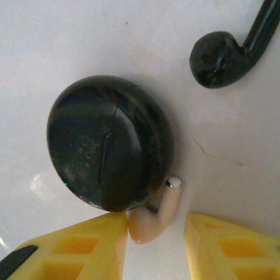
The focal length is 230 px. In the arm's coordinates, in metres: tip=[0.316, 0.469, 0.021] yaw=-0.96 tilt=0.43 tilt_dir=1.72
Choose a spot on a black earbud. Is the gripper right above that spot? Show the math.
Black earbud: pixel (223, 55)
Going straight down, the gripper lands at: (157, 222)
Offset right in the picture ≈ 0.023 m
Offset up in the picture ≈ 0.064 m
Picture right, in the arm's axes = (cos(yaw), sin(yaw)) = (cos(-0.96), sin(-0.96)) = (0.574, -0.819)
Picture up, in the arm's axes = (-sin(yaw), cos(yaw)) = (0.819, 0.574)
Move = offset right · picture right + offset up · picture up = 0.023 · (0.574, -0.819) + 0.064 · (0.819, 0.574) = (0.066, 0.018) m
Target = tip + move = (0.316, 0.469) + (0.066, 0.018) = (0.382, 0.487) m
Length of the move = √(0.066² + 0.018²) = 0.068 m
Lined up (within 0.02 m)? 0.068 ≥ 0.02, so no
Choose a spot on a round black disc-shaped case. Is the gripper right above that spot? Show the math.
Round black disc-shaped case: pixel (109, 143)
Going straight down, the gripper lands at: (157, 222)
Offset right in the picture ≈ -0.009 m
Offset up in the picture ≈ 0.038 m
Picture right, in the arm's axes = (cos(yaw), sin(yaw)) = (cos(-0.96), sin(-0.96)) = (0.574, -0.819)
Picture up, in the arm's axes = (-sin(yaw), cos(yaw)) = (0.819, 0.574)
Move = offset right · picture right + offset up · picture up = -0.009 · (0.574, -0.819) + 0.038 · (0.819, 0.574) = (0.026, 0.029) m
Target = tip + move = (0.316, 0.469) + (0.026, 0.029) = (0.342, 0.498) m
Length of the move = √(0.026² + 0.029²) = 0.039 m
Lined up (within 0.02 m)? 0.039 ≥ 0.02, so no
